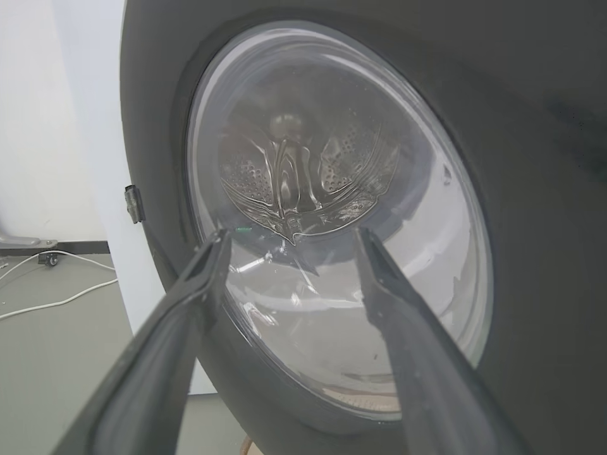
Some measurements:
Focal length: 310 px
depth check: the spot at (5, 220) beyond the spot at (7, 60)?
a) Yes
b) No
a
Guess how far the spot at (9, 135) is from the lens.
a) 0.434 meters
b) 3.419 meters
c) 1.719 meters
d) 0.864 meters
d
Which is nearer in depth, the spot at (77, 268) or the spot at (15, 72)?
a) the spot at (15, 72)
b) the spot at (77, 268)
a
